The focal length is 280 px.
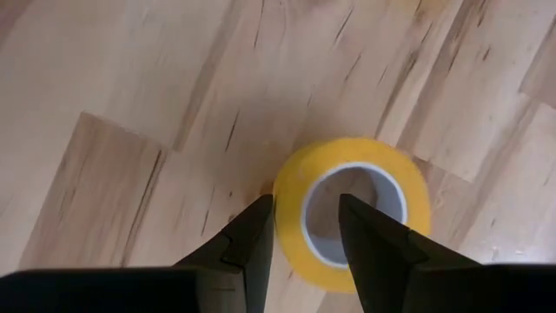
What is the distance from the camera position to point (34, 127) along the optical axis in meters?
0.121

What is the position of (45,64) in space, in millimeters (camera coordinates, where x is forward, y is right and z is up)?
(120, -102, 39)

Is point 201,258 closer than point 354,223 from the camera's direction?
Yes

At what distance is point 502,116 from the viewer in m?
0.139

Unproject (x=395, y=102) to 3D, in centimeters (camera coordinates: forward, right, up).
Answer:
(13.3, 5.4, 2.6)

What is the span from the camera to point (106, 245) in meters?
0.128

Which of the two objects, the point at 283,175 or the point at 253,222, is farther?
the point at 283,175

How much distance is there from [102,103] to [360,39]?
0.119 metres

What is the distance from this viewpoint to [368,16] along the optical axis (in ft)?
0.422

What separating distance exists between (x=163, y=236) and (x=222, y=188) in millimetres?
35

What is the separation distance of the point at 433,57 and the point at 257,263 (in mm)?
124

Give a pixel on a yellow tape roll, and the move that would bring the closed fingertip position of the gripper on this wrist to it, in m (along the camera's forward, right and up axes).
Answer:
(406, 178), offset (0.002, 0.038, 0.010)

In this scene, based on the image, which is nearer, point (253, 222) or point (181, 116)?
point (253, 222)

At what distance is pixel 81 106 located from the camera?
4.81 inches

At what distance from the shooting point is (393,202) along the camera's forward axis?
0.117m

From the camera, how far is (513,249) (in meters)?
0.146

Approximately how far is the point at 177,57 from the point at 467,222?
162mm

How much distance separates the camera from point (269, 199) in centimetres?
10.0
